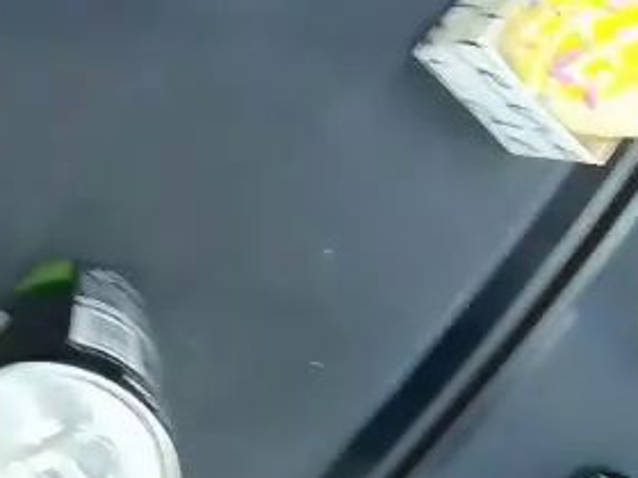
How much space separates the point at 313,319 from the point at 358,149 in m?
0.06

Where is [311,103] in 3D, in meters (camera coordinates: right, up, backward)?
(-0.002, 0.044, -0.265)

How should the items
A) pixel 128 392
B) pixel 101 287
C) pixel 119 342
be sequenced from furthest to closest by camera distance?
pixel 101 287, pixel 119 342, pixel 128 392

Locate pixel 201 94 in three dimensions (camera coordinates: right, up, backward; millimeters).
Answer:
(-36, 46, -256)

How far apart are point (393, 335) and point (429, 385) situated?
24 mm

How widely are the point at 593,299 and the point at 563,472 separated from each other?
0.07 m

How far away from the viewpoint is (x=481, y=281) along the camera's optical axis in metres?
0.29

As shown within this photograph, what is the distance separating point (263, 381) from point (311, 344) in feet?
0.07

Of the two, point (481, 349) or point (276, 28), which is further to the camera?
point (481, 349)

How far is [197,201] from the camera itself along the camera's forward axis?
261 millimetres

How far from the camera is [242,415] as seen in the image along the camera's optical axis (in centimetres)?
27.6

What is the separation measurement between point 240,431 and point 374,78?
0.13 m

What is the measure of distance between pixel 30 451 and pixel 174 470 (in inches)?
1.10

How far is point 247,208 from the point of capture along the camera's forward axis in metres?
0.27

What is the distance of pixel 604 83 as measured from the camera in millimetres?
210

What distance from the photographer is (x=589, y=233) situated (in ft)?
0.97

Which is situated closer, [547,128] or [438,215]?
[547,128]

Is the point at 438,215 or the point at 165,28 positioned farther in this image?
the point at 438,215

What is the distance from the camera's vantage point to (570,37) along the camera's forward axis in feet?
0.70

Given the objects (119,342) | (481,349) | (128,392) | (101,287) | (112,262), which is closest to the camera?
(128,392)

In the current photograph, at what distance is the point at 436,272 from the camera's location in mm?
284

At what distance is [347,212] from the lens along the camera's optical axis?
0.896 feet

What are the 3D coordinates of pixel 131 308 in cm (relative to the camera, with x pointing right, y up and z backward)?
(-5.5, -2.0, -23.7)
